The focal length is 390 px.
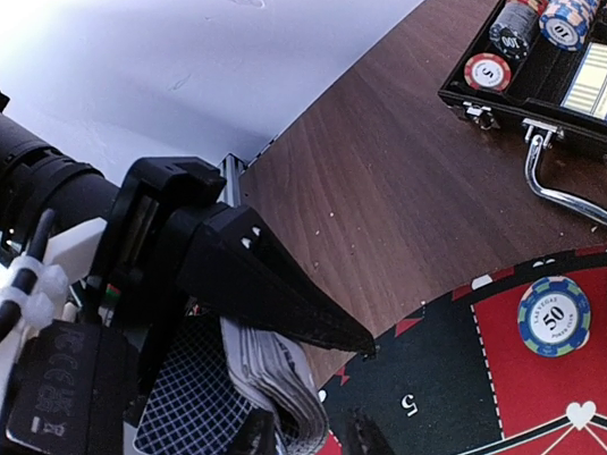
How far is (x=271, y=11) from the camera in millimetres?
468

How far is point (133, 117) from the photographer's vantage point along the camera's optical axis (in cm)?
53.1

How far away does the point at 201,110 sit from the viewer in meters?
0.55

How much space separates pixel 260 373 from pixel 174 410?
0.124 feet

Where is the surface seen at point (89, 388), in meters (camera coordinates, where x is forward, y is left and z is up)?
(0.061, 0.041, -0.031)

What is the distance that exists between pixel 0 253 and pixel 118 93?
461 millimetres

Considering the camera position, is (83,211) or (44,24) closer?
(83,211)

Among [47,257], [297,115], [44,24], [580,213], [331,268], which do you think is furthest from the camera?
[297,115]

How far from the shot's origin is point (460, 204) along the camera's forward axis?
26.8 cm

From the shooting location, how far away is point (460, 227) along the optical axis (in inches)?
10.24

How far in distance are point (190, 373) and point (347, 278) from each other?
8.38 inches

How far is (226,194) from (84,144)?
0.25m

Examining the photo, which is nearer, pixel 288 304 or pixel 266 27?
pixel 288 304

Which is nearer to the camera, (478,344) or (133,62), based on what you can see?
(478,344)

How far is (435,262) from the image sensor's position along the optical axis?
264mm

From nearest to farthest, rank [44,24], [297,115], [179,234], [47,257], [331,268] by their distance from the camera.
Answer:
1. [47,257]
2. [179,234]
3. [331,268]
4. [44,24]
5. [297,115]

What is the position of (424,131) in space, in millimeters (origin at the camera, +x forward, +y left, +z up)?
(326, -109, 86)

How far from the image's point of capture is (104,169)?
0.58 m

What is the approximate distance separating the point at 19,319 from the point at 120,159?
22.94 inches

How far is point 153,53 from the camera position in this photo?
18.65 inches

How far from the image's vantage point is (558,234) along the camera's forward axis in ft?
0.67

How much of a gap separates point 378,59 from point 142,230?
404 mm

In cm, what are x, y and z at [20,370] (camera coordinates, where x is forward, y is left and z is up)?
(5.5, 5.2, -2.7)
